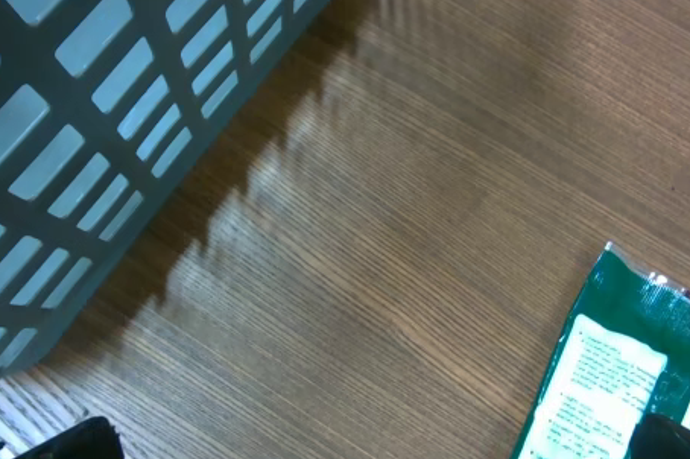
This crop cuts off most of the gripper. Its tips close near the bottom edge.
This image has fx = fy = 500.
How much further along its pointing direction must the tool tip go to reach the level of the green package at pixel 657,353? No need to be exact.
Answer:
15 centimetres.
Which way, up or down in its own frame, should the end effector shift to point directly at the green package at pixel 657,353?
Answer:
Down.
